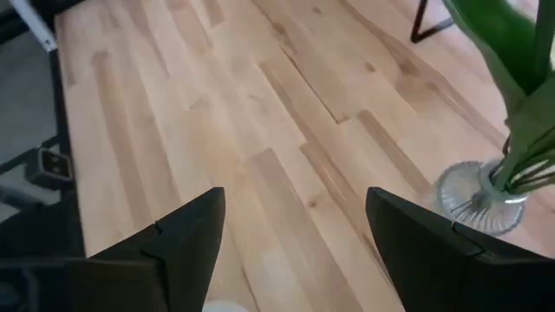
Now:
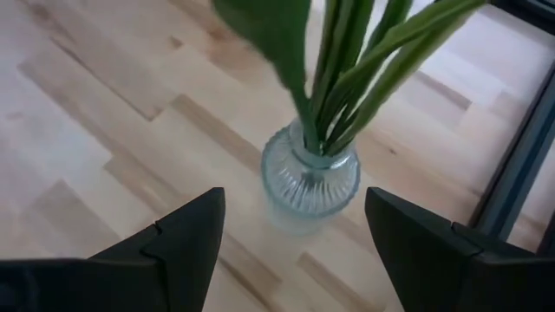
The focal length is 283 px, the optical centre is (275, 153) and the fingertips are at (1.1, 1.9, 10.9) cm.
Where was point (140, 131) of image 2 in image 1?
[329, 129]
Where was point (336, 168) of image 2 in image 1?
[508, 203]
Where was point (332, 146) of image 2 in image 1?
[518, 187]
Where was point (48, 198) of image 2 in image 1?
[261, 156]
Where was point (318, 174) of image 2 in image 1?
[488, 203]
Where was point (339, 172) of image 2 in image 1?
[507, 208]
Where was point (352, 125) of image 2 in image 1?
[546, 179]
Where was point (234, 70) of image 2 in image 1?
[413, 101]
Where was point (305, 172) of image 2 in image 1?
[476, 198]
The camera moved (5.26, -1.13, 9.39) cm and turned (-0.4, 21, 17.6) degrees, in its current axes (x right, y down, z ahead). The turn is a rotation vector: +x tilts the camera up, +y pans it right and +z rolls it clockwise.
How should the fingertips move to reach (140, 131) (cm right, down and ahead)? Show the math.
Same point in image 1: (329, 129)
Lens distortion: small
With the camera's turn undone = (329, 129) rotated by (0.4, -21, -17.6) degrees = (216, 128)
Shift in x = 216 - 140 = 76 px
Pixels from centre = 216 - 275 = -59 px
Depth = (focal length · move right - pixels from centre · move ahead) / shift = (283 · 5.26 - (-59) · 9.39) / 76 = (1488.58 - (-554.01)) / 76 = 2042.59 / 76 = 26.9 cm
Right of the camera ≈ -13.0 cm
Down from the camera ≈ -2.1 cm
From the fingertips = (right, down, depth) - fingertips = (-13.0, -2.1, 26.9) - (1.1, 1.9, 10.9) = (-14.1, -4.0, 16.0) cm
Between the fingers? no
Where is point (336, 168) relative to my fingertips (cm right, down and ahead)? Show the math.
Same point in image 1: (508, 203)
Lens distortion: small, but the point shifts too little to triangulate reliably
Depth by eye ≈ 13.2 cm
Right of the camera = (x - centre x) · depth / focal length = (336 - 275) · 13.2 / 283 = 2.8 cm
Down from the camera = (y - centre y) · depth / focal length = (168 - 153) · 13.2 / 283 = 0.7 cm
From the fingertips = (right, down, depth) - fingertips = (2.8, 0.7, 13.2) - (1.1, 1.9, 10.9) = (1.7, -1.2, 2.3) cm
Between the fingers? no
